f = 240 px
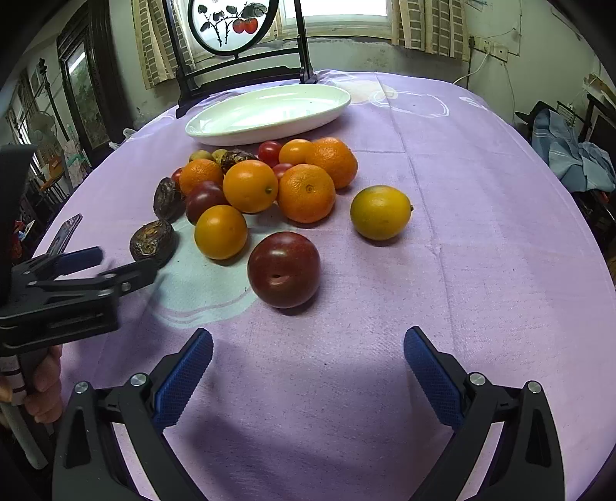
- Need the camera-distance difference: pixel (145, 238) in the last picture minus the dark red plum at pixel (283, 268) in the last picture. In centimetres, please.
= 4
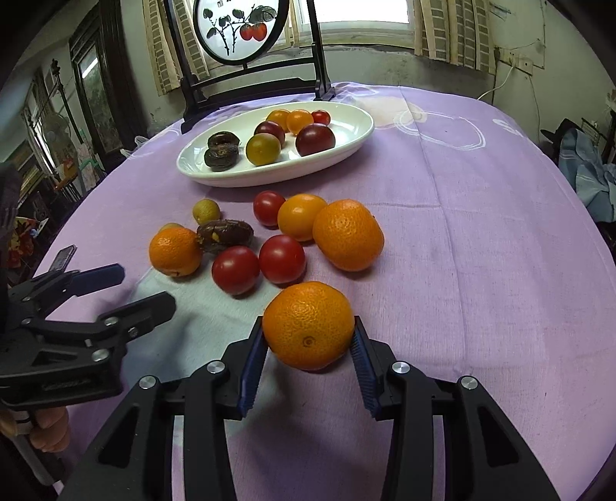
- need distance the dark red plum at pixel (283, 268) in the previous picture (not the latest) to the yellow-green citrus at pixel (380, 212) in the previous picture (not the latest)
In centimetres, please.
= 7
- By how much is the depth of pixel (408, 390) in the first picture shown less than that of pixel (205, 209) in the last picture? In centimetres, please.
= 9
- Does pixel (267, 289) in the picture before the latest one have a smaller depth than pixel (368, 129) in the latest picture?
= Yes
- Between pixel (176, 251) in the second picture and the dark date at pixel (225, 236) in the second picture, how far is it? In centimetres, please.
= 4
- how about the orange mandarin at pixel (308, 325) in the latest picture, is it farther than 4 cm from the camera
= Yes
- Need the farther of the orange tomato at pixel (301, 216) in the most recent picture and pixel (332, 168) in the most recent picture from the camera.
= pixel (332, 168) in the most recent picture
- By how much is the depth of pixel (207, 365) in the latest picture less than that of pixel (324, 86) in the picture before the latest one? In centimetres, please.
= 26
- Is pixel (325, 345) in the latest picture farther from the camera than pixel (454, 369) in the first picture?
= Yes
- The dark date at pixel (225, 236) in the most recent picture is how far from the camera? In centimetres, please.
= 15
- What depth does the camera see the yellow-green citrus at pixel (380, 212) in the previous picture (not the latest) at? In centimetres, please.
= 14
